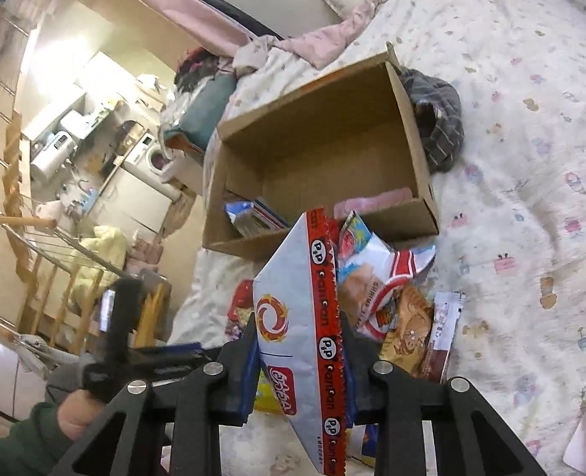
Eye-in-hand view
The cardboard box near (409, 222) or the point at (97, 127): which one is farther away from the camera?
The point at (97, 127).

